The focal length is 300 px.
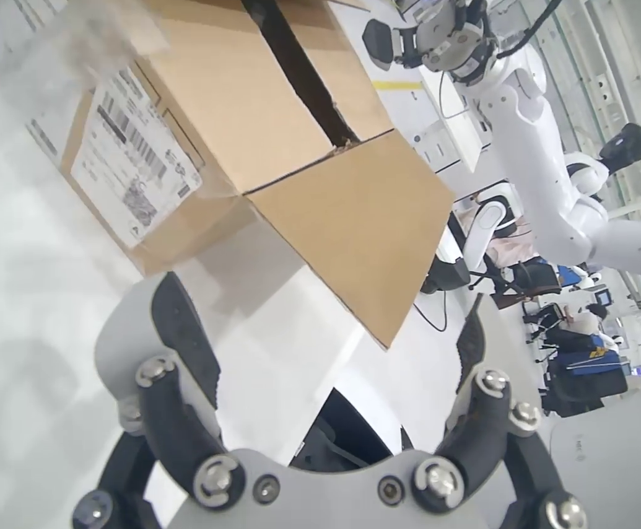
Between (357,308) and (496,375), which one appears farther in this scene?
(357,308)

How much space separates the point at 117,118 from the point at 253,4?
7.66 inches

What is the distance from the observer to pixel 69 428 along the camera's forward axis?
19.6 centimetres

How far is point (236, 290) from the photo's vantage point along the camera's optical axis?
1.090 ft

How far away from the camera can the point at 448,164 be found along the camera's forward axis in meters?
2.812

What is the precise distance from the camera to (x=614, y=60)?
4.459 m

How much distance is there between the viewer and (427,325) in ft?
6.739

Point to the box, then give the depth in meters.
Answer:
(272, 159), 0.189 meters

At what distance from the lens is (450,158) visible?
2729 mm

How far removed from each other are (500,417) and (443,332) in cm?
235.8

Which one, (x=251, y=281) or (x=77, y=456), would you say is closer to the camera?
(x=77, y=456)

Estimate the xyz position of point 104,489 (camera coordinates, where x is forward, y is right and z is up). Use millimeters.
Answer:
(66, -52, -54)

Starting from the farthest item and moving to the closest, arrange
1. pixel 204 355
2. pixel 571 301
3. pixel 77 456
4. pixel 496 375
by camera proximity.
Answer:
pixel 571 301 → pixel 77 456 → pixel 204 355 → pixel 496 375

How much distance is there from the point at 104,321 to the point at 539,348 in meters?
4.712

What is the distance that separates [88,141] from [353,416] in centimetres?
78.6

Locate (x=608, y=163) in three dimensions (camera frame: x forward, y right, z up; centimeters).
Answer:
(149.4, 155.9, 55.6)

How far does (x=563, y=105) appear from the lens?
5249 millimetres

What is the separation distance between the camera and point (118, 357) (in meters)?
0.079
